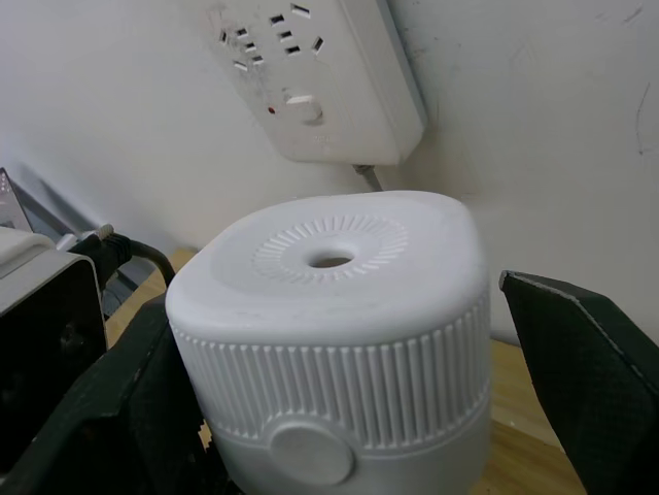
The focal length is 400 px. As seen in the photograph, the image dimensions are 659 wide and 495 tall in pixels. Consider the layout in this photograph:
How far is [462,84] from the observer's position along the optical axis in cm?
16.0

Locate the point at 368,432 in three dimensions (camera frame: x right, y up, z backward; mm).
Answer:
(6, -29, -62)

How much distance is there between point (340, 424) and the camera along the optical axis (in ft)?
0.201

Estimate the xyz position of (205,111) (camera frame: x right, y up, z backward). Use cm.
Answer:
(-8.9, 9.5, -28.9)

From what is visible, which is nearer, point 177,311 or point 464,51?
point 177,311

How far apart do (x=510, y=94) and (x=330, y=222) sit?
0.360 ft

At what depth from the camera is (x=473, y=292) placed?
6.1 cm

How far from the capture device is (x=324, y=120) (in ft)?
0.575

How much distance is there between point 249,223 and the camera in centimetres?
9.7

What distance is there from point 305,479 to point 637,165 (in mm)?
165

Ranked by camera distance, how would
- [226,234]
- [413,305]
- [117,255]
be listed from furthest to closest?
[117,255], [226,234], [413,305]

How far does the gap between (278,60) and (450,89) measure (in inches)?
2.81

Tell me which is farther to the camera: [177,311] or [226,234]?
[226,234]

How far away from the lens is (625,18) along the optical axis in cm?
11.7

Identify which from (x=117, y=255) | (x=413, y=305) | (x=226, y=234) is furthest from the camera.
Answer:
(x=117, y=255)

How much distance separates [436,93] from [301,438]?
0.150 m

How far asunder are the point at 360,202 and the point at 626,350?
0.194 feet

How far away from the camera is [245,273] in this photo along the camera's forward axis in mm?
71

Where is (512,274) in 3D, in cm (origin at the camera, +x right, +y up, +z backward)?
(4.4, -0.7, -9.7)

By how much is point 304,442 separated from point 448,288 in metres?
0.033

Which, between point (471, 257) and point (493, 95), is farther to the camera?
point (493, 95)

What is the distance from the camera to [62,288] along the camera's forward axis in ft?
0.331

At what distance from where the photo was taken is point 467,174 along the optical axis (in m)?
0.198
